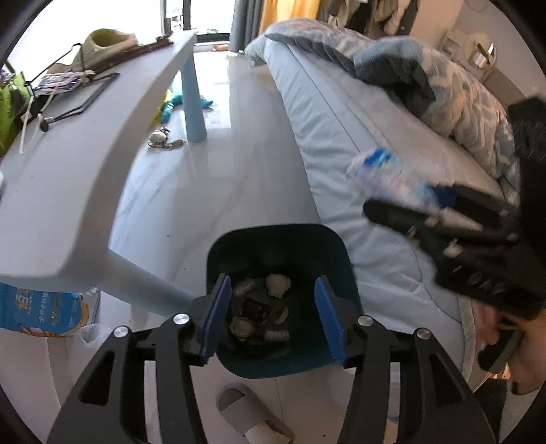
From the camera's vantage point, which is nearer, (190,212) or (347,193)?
(347,193)

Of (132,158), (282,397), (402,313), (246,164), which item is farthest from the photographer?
(246,164)

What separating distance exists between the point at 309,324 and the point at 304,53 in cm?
74.4

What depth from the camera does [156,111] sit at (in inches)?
9.14

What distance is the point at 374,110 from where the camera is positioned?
283mm

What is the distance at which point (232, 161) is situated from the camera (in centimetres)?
74.5

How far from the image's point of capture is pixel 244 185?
0.70 meters

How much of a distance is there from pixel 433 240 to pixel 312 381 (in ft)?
1.80

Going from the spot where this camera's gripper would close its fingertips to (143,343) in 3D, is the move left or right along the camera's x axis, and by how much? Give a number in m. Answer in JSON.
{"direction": "left", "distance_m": 0.051}

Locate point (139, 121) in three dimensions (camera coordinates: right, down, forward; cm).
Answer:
(-15.6, -12.4, 18.8)

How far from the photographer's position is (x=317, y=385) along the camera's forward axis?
0.44 m

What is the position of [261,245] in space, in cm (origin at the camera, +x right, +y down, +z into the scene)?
(-1.7, 3.2, 37.0)

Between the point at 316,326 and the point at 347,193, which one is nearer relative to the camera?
the point at 347,193

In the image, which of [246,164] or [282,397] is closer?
[282,397]

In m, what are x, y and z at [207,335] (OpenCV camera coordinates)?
(-0.025, 0.042, 0.071)

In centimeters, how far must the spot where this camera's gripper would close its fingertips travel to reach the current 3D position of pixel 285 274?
41.0

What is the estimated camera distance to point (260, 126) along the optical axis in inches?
33.91

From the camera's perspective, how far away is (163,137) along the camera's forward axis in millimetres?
728

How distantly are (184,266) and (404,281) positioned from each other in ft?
1.75

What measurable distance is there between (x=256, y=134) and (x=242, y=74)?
0.69m

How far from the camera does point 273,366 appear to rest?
0.27 m

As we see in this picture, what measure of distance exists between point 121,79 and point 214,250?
33.7cm

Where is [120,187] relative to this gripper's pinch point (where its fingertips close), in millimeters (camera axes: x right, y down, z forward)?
(-148, -73, 34)

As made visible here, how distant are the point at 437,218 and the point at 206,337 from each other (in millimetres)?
126

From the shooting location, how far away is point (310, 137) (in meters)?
0.45

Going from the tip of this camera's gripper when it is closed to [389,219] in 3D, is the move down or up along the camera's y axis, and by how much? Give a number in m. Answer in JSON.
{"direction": "up", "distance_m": 0.039}

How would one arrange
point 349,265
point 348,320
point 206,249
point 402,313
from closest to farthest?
1. point 348,320
2. point 402,313
3. point 349,265
4. point 206,249
